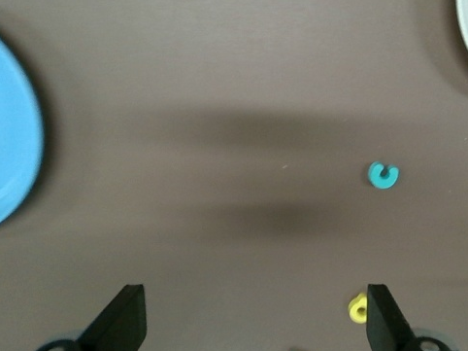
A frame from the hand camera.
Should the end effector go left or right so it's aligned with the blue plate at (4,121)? left
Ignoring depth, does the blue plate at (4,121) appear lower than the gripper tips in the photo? no
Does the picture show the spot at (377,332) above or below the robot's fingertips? below
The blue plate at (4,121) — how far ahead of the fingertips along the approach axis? ~13.9 cm
